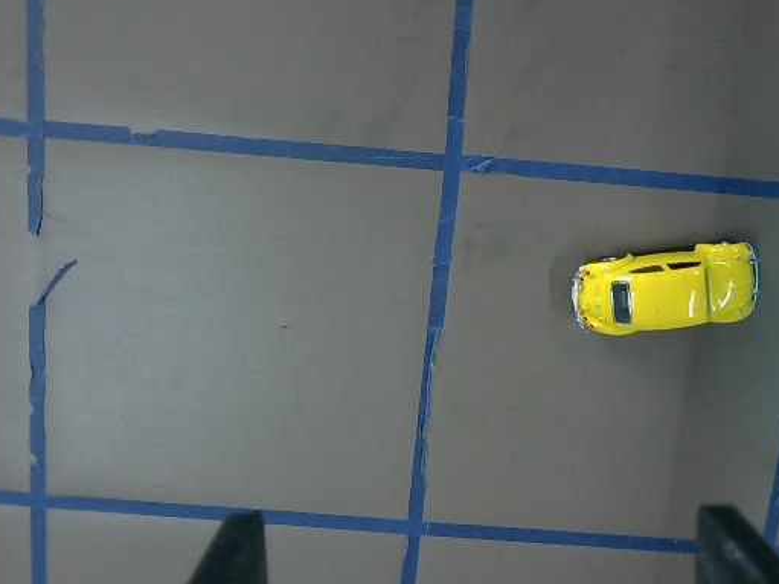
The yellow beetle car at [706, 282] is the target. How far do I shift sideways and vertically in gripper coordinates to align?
Go 15.2 centimetres right and 2.6 centimetres up.

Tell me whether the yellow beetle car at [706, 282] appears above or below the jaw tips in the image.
In the image, the yellow beetle car at [706, 282] is above the jaw tips.

